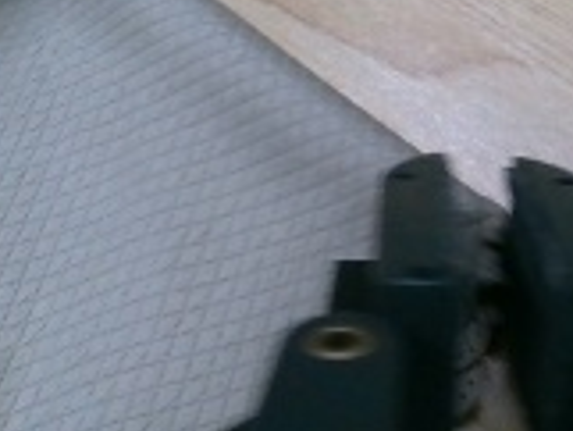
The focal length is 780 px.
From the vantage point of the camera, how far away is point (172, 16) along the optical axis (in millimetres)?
130

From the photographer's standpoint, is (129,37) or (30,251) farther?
(129,37)

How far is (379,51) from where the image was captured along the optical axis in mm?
132

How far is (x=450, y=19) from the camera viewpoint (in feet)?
0.433

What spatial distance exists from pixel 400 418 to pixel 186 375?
0.038 meters

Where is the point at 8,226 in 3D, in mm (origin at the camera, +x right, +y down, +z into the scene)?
(-37, 1, 114)

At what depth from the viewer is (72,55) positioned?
13.2 cm

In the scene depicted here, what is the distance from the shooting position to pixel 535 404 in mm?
77

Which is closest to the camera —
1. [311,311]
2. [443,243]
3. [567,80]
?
[443,243]

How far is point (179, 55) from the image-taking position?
0.126 meters

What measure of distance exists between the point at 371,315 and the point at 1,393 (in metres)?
0.052

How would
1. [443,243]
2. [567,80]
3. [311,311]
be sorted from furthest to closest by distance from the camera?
[567,80] → [311,311] → [443,243]

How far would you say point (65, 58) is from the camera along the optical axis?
5.18 inches

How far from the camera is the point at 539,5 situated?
0.129 m

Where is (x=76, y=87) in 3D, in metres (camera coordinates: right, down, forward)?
(-0.032, -0.020, 0.128)

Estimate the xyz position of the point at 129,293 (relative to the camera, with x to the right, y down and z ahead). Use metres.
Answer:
(-0.019, 0.010, 0.104)

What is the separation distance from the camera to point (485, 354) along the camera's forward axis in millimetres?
91

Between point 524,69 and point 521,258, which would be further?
point 524,69

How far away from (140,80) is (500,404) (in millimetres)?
74

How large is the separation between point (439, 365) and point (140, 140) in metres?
0.062

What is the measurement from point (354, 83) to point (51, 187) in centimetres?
4.9

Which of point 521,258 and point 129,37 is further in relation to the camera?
point 129,37

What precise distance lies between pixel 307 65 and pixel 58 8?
0.044 metres
